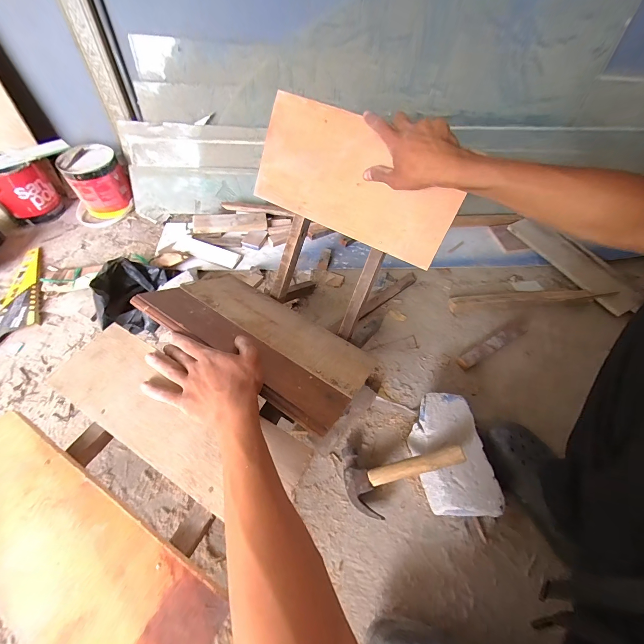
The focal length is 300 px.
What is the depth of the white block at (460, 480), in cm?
58.6
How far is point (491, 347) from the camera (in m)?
0.771
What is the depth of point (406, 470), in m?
0.528
